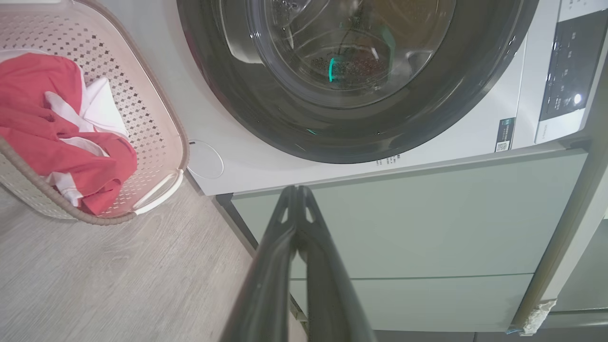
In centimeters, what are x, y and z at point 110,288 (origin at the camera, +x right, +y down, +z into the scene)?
(-36.5, 20.2, 42.2)

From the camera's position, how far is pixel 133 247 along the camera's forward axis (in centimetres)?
47.8

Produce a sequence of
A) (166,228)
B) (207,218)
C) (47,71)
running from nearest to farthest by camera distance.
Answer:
(47,71) → (166,228) → (207,218)

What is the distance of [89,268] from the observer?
15.55 inches

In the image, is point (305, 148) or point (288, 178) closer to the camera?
point (305, 148)

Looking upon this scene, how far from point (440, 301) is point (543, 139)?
24.91 inches

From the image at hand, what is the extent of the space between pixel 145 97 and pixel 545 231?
929 mm

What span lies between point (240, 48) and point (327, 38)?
0.150m

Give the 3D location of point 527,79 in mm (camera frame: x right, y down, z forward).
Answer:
(358, -163, 353)

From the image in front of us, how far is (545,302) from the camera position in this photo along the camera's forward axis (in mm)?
670

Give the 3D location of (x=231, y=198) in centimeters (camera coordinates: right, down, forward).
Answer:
(-22.6, 5.3, 72.5)

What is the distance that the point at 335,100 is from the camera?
0.430 meters

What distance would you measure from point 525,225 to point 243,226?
2.533ft

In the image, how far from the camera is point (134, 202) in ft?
1.189

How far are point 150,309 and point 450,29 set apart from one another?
75.5 centimetres

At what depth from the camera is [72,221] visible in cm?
38.5

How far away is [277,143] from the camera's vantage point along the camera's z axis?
446 millimetres

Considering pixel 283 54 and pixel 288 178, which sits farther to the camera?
pixel 288 178

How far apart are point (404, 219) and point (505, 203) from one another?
8.60 inches

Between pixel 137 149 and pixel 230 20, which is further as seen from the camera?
pixel 137 149

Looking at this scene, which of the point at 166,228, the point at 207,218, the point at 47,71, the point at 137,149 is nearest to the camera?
the point at 47,71

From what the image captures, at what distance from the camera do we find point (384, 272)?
750 millimetres

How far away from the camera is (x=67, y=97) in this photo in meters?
0.358
